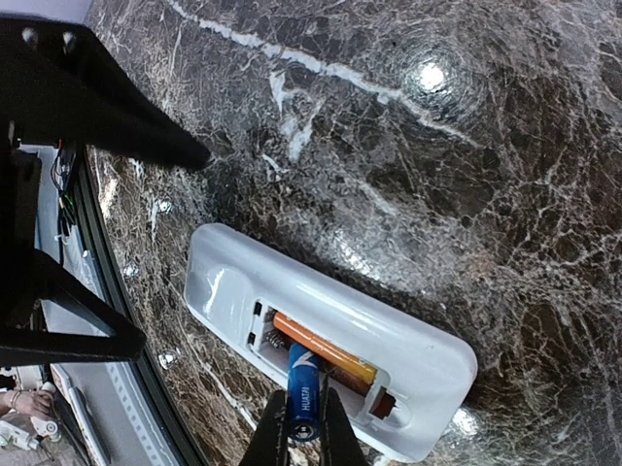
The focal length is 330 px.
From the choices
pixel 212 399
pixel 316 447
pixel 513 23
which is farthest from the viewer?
pixel 212 399

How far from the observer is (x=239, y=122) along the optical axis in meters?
0.15

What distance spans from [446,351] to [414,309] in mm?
23

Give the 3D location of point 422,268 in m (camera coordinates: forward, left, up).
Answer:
(0.103, -0.039, -0.011)

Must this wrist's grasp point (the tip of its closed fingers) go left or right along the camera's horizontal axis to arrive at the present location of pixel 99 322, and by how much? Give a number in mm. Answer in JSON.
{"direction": "left", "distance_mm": 87}

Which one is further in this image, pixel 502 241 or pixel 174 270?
pixel 174 270

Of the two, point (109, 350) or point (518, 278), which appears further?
point (109, 350)

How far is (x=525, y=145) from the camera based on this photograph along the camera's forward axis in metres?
0.08

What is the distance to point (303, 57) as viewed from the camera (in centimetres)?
12.6

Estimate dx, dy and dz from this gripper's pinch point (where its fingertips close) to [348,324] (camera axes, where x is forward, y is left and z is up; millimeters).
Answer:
(7, -14, 24)

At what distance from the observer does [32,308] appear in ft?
0.38

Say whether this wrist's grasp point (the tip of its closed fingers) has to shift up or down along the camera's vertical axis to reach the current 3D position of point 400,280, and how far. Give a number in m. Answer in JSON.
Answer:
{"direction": "up", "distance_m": 0.036}

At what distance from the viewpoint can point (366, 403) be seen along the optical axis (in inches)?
3.78

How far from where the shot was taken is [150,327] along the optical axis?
0.22 metres

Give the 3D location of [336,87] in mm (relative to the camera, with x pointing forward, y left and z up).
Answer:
(118, -13, 56)

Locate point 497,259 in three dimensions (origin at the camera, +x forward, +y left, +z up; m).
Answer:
(0.088, -0.059, -0.008)

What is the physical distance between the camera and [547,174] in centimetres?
7.7

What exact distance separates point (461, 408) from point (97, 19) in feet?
1.67

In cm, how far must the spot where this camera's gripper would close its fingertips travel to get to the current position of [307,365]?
1.3

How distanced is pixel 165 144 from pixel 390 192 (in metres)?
0.07

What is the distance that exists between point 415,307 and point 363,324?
0.02 meters

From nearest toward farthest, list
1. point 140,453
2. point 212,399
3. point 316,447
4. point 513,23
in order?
point 513,23
point 316,447
point 212,399
point 140,453

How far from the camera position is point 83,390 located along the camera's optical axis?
39.6cm

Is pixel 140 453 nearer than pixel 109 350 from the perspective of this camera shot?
No

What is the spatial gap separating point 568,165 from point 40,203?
723 mm

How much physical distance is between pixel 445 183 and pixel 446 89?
31 mm

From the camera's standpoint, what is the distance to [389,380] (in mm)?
93
